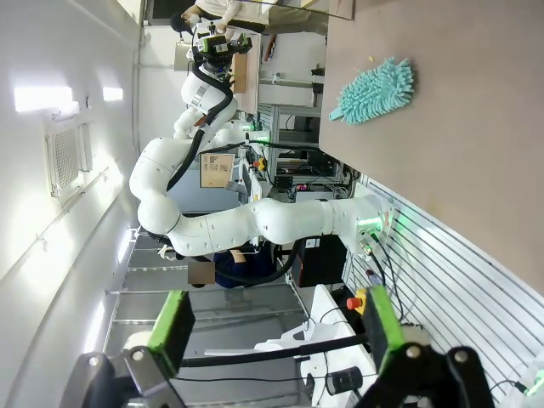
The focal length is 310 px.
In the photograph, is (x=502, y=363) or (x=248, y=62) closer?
(x=502, y=363)

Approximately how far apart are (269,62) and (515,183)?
5458 millimetres

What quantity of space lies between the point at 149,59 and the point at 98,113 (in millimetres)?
3070

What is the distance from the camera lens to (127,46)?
5230 mm

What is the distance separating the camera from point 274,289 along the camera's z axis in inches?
192.28

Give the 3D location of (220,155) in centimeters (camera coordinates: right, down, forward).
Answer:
(-56.1, -57.4, 325.6)

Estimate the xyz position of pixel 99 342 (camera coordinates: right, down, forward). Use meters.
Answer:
(-2.110, 1.639, 3.089)

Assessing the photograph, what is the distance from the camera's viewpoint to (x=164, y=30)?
610.9cm

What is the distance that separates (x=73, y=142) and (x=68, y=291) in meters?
1.69

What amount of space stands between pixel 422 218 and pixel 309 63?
10.547 feet

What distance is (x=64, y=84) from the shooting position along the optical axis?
8.812 ft

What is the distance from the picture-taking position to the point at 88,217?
3.37m

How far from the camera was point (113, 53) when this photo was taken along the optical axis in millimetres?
4397

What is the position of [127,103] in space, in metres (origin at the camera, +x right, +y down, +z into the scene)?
(-2.893, -2.105, 5.394)

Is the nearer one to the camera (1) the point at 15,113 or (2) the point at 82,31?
(1) the point at 15,113

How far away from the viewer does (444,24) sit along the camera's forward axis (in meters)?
0.43

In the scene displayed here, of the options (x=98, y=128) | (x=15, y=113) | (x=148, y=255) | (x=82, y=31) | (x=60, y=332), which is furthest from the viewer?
(x=148, y=255)

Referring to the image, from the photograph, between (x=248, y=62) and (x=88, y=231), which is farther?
(x=88, y=231)

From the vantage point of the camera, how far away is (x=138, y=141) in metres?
6.32

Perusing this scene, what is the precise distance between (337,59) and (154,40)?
696.2 cm

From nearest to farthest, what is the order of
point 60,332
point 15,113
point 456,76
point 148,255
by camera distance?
point 456,76 < point 15,113 < point 60,332 < point 148,255

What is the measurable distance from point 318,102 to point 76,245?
10.287ft

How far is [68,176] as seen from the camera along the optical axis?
2.85 m
